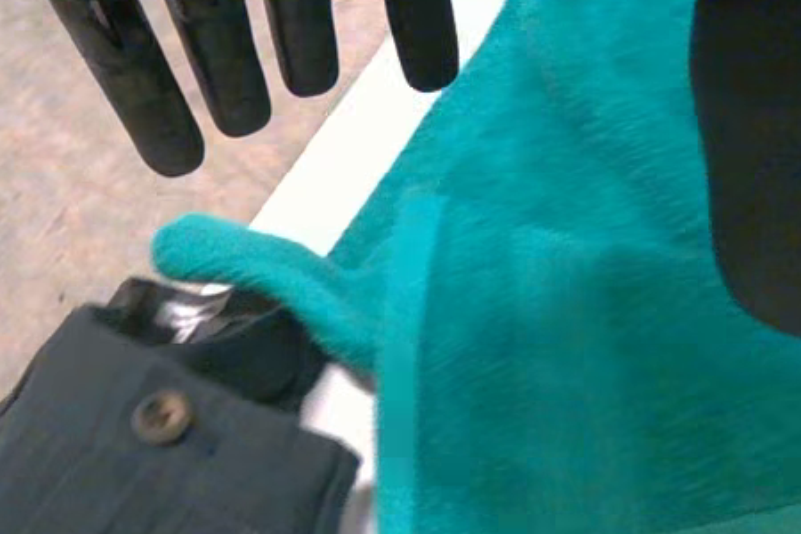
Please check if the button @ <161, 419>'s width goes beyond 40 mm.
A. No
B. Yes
A
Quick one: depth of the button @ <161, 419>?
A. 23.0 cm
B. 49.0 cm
A
